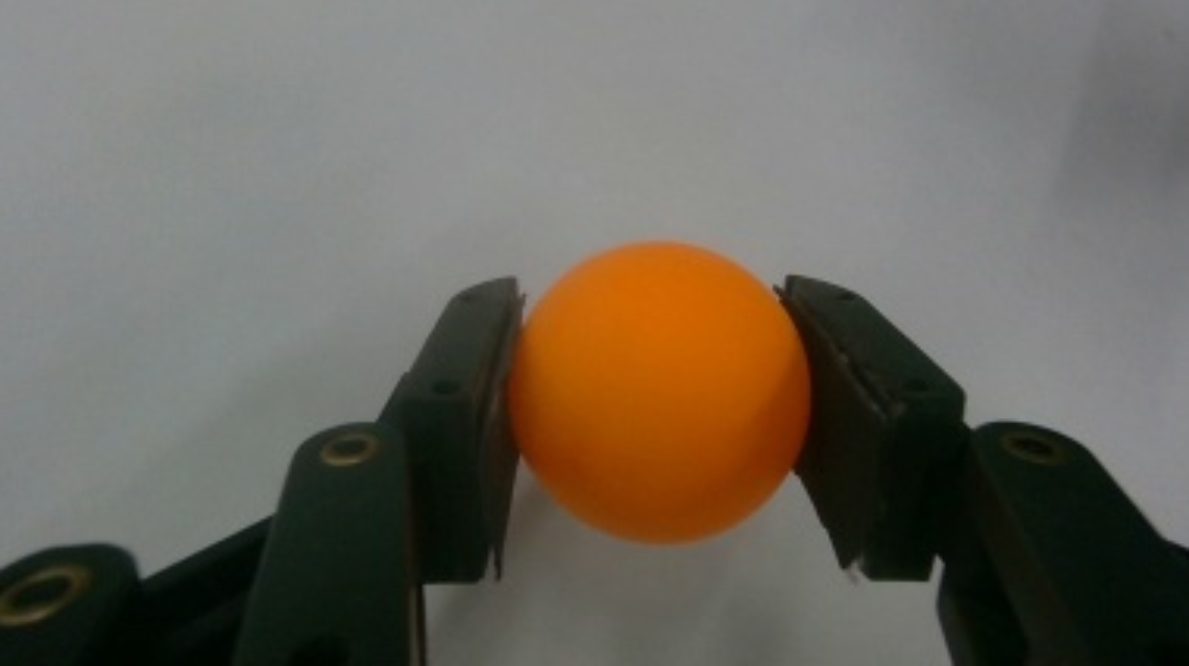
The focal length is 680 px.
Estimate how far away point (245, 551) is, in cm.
6.3
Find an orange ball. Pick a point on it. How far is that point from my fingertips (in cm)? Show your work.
Where the fingertips would meet: at (643, 336), depth ≈ 11.4 cm
Orange ball: at (661, 376), depth ≈ 6.8 cm
Forward = object depth − fingertip depth = 6.8 − 11.4 = -4.6 cm
Right of the fingertips ≈ -0.2 cm
Down from the fingertips ≈ 0.1 cm
Straight-line distance = √(forward² + right² + down²) = √((-4.6)² + (-0.2)² + 0.1²) = 4.6 cm
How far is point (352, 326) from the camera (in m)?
0.14
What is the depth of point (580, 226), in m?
0.16
